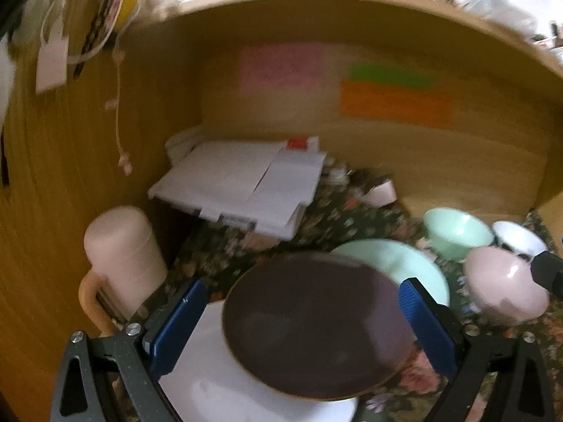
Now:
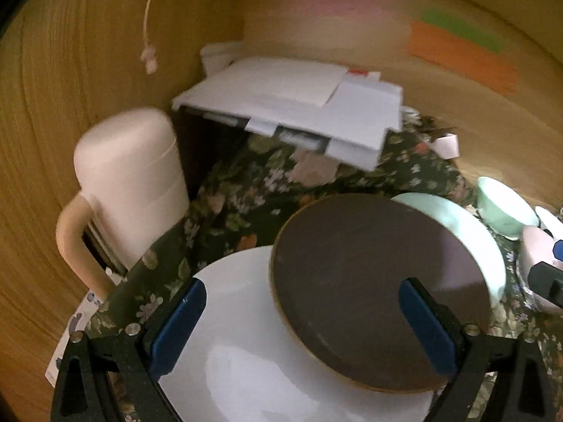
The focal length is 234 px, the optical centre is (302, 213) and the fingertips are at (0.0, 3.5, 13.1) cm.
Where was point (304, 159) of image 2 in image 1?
[249, 232]
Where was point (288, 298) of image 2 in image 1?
[239, 344]
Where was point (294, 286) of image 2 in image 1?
[243, 334]
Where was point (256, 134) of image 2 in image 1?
[207, 220]
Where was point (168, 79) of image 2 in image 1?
[142, 175]
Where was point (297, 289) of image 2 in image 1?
[245, 335]
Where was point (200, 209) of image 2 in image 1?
[176, 275]
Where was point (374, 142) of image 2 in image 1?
[289, 218]
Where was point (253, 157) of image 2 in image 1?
[213, 231]
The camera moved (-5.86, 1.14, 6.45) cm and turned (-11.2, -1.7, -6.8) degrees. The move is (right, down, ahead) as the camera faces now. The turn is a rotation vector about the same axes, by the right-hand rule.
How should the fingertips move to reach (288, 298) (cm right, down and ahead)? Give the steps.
Same point in image 1: (239, 344)
Lens distortion: too large to triangulate
Depth by eye ≈ 14.0 cm
Right of the camera ≈ -0.8 cm
Down from the camera ≈ 5.3 cm
From the fingertips = (right, down, depth) - fingertips = (-0.8, 5.3, 14.0) - (0.0, 3.5, 13.1) = (-0.8, 1.8, 0.9) cm
If I closed now, would that point be between the fingertips? no
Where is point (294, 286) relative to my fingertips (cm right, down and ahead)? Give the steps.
Same point in image 1: (243, 334)
Lens distortion: too large to triangulate
Depth by eye ≈ 14.8 cm
Right of the camera ≈ -0.5 cm
Down from the camera ≈ 4.8 cm
From the fingertips = (right, down, depth) - fingertips = (-0.5, 4.8, 14.8) - (0.0, 3.5, 13.1) = (-0.5, 1.3, 1.7) cm
If I closed now, would that point be between the fingertips? maybe
